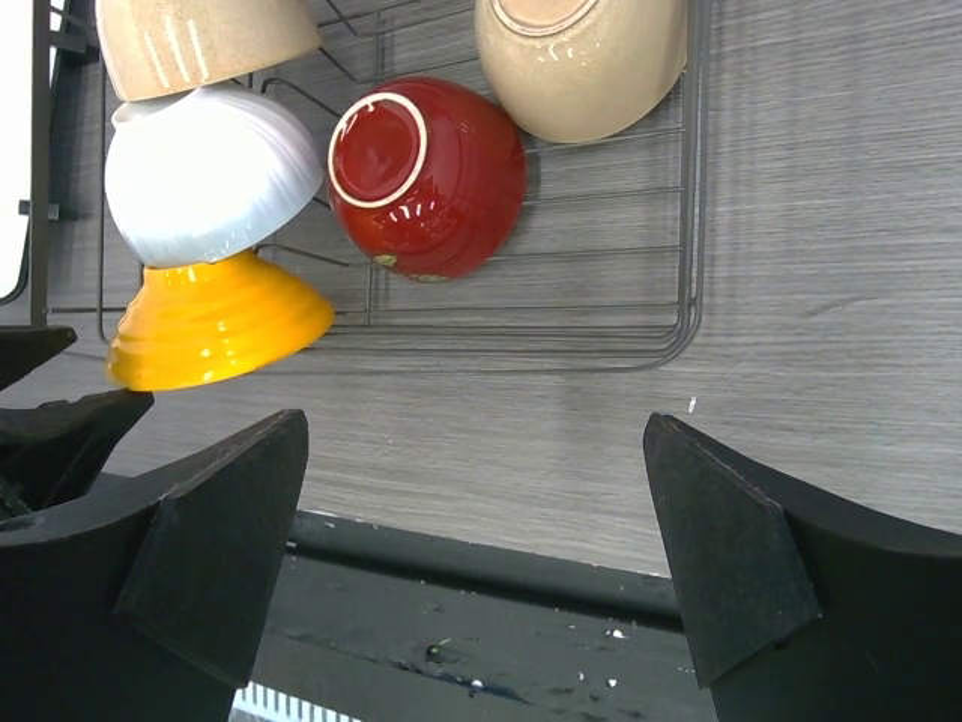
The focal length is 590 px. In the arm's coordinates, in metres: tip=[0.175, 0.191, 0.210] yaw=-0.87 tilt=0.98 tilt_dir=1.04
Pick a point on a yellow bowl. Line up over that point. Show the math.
Yellow bowl: at (205, 322)
Spot straight below the gripper: (635, 402)
Gap right in the image ≈ -0.181 m
Gap up in the image ≈ 0.037 m
Image right, in the arm's axes = (cos(yaw), sin(yaw)) = (cos(-0.87), sin(-0.87)) = (0.645, -0.764)
Image up, in the arm's axes = (-sin(yaw), cos(yaw)) = (0.764, 0.645)
Move = gap right × image right + gap up × image up = -0.181 × (0.645, -0.764) + 0.037 × (0.764, 0.645) = (-0.088, 0.162) m
New position = tip + move = (0.175, 0.191) + (-0.088, 0.162) = (0.087, 0.353) m
Distance to move = √((-0.088)² + 0.162²) = 0.184 m
Lined up already (within 0.02 m)? 0.184 ≥ 0.02, so no
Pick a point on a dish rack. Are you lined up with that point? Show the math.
Dish rack: at (592, 286)
Spot straight below the gripper: (635, 402)
Gap right in the image ≈ -0.024 m
Gap up in the image ≈ 0.065 m
Image right, in the arm's axes = (cos(yaw), sin(yaw)) = (cos(-0.87), sin(-0.87)) = (0.645, -0.764)
Image up, in the arm's axes = (-sin(yaw), cos(yaw)) = (0.764, 0.645)
Move = gap right × image right + gap up × image up = -0.024 × (0.645, -0.764) + 0.065 × (0.764, 0.645) = (0.034, 0.060) m
New position = tip + move = (0.175, 0.191) + (0.034, 0.060) = (0.209, 0.251) m
Distance to move = √(0.034² + 0.060²) = 0.069 m
Lined up (within 0.02 m)? 0.069 ≥ 0.02, so no
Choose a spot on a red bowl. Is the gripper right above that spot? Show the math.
Red bowl: at (426, 157)
Spot straight below the gripper: (635, 402)
Gap right in the image ≈ -0.082 m
Gap up in the image ≈ 0.119 m
Image right, in the arm's axes = (cos(yaw), sin(yaw)) = (cos(-0.87), sin(-0.87)) = (0.645, -0.764)
Image up, in the arm's axes = (-sin(yaw), cos(yaw)) = (0.764, 0.645)
Move = gap right × image right + gap up × image up = -0.082 × (0.645, -0.764) + 0.119 × (0.764, 0.645) = (0.038, 0.139) m
New position = tip + move = (0.175, 0.191) + (0.038, 0.139) = (0.213, 0.330) m
Distance to move = √(0.038² + 0.139²) = 0.144 m
Lined up (within 0.02 m)? 0.144 ≥ 0.02, so no
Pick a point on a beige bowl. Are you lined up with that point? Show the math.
Beige bowl: at (579, 68)
Spot straight below the gripper: (635, 402)
Gap right in the image ≈ -0.009 m
Gap up in the image ≈ 0.153 m
Image right, in the arm's axes = (cos(yaw), sin(yaw)) = (cos(-0.87), sin(-0.87)) = (0.645, -0.764)
Image up, in the arm's axes = (-sin(yaw), cos(yaw)) = (0.764, 0.645)
Move = gap right × image right + gap up × image up = -0.009 × (0.645, -0.764) + 0.153 × (0.764, 0.645) = (0.111, 0.106) m
New position = tip + move = (0.175, 0.191) + (0.111, 0.106) = (0.286, 0.297) m
Distance to move = √(0.111² + 0.106²) = 0.153 m
Lined up (within 0.02 m)? 0.153 ≥ 0.02, so no
